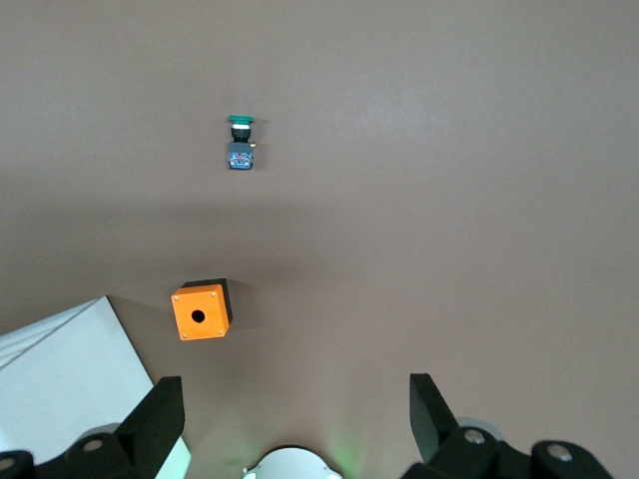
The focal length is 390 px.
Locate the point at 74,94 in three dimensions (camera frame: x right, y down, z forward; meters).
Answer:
(-0.380, -0.225, 0.587)

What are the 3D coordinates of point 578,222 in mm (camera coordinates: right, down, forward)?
(424, -31, 633)

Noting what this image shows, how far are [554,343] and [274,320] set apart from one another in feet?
1.651

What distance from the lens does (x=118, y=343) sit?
0.647 meters

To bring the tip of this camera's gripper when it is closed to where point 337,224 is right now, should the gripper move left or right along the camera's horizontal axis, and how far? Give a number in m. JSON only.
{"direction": "right", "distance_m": 0.037}

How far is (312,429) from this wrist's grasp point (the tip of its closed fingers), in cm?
64.2

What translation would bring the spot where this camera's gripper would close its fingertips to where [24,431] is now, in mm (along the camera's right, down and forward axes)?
(-322, 154, 266)

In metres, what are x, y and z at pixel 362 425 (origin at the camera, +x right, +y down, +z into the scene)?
(0.078, 0.350, 0.730)

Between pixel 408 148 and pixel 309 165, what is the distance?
159 mm

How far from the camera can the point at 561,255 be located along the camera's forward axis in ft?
2.122

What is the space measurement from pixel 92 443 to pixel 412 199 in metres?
0.575

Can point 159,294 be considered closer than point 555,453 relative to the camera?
No

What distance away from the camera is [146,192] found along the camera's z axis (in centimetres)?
62.3

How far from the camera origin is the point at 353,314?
67.4cm

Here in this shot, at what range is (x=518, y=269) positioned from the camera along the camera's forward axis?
2.144 ft

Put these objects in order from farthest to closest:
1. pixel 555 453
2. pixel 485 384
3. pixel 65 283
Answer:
pixel 485 384
pixel 65 283
pixel 555 453

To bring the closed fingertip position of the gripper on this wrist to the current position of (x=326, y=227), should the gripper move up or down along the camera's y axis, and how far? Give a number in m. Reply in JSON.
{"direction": "up", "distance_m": 0.083}

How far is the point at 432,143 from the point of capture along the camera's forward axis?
0.604 meters

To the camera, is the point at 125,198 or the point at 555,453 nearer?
the point at 555,453

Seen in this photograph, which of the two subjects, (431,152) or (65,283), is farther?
(65,283)

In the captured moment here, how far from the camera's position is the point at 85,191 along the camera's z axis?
0.622m

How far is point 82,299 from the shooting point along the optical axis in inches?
26.27

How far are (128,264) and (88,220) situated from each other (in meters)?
0.097

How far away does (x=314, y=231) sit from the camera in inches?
25.12

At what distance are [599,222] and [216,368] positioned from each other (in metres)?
0.706

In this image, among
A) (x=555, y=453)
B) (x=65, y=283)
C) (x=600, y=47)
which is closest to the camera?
(x=555, y=453)

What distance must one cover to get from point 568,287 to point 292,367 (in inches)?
19.83
